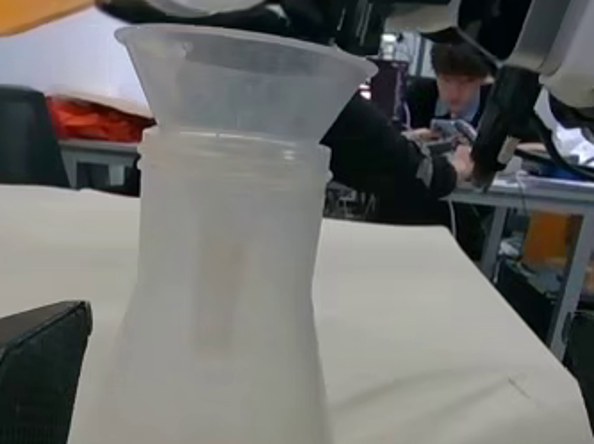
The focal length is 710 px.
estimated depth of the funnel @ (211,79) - 0.13 m
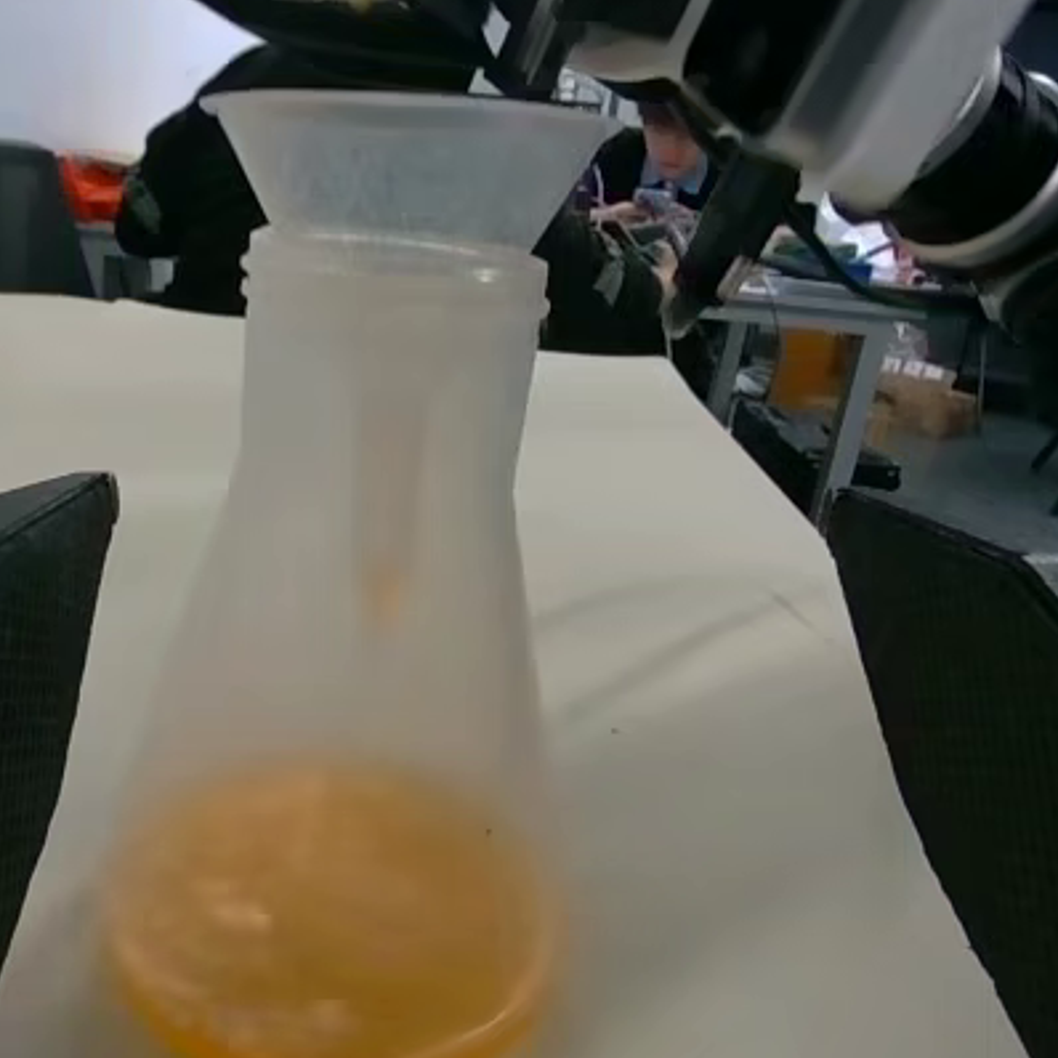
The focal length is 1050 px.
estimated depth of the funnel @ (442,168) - 0.13 m
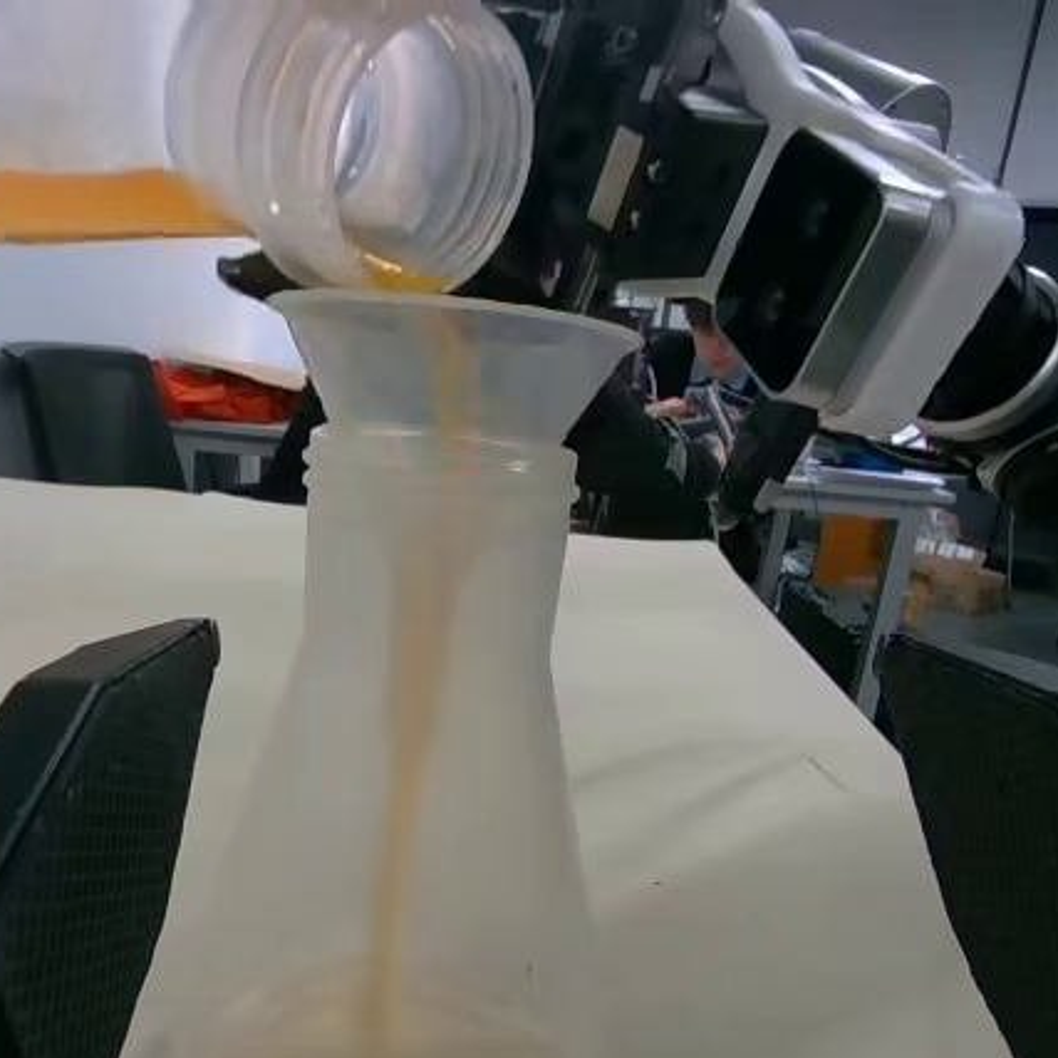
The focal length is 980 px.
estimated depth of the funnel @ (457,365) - 0.13 m
